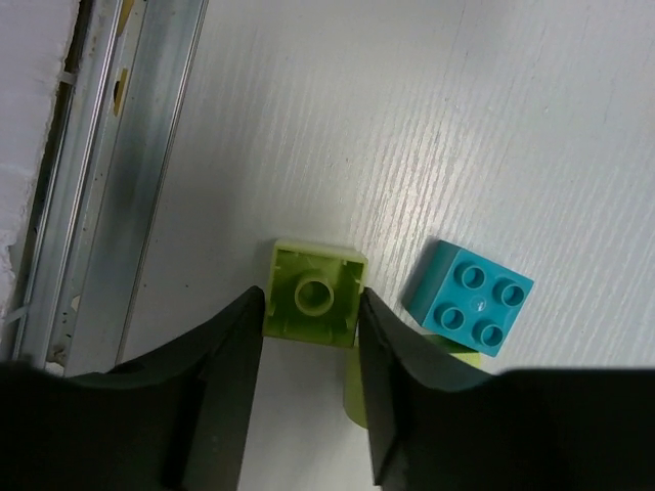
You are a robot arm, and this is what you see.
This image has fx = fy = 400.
depth at the spot at pixel 576,53 (m)	0.150
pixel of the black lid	No black lid in view.
the spot at pixel 121,19 to the cyan brick located at 473,297 straight line (m)	0.159
